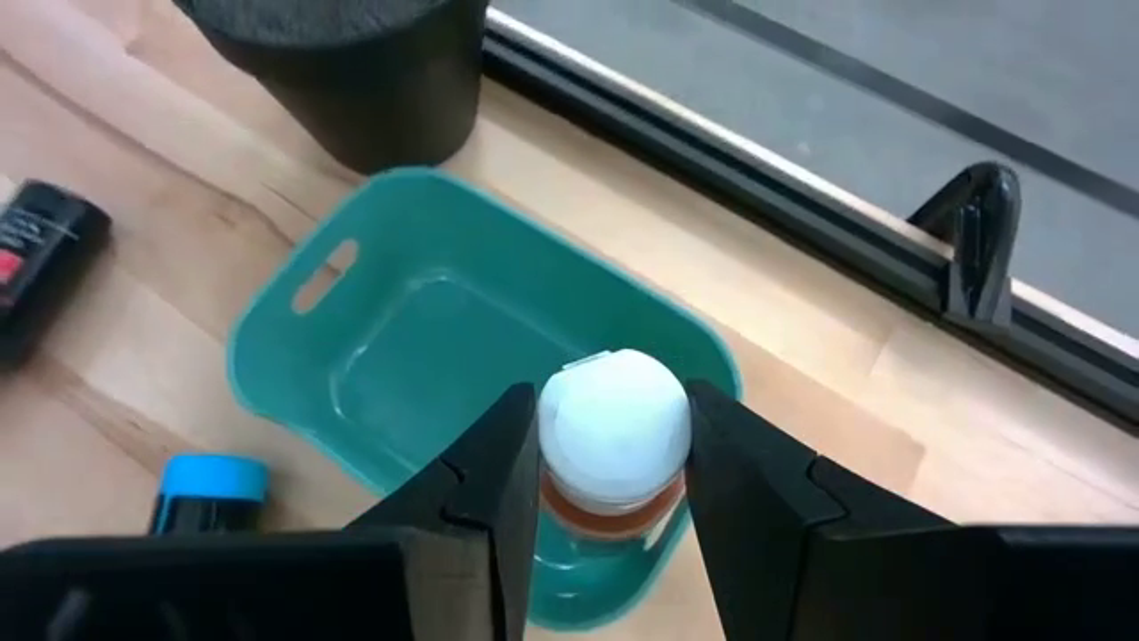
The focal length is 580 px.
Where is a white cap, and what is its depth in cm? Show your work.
Position in the image: (614, 421)
Opposite edges: (591, 356), (641, 505)
Size in pixels = sqrt((641 - 591)^2 + (505 - 356)^2) = 157 px
Real size ≈ 2.7 cm
Distance = focal length * real size / size in pixels = 580 * 2.7 / 157 = 10.0 cm
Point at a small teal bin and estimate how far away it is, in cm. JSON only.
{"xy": [468, 303], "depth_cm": 25.5}
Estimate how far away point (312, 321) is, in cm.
21.8
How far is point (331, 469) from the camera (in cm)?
22.9
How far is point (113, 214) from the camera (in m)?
0.273
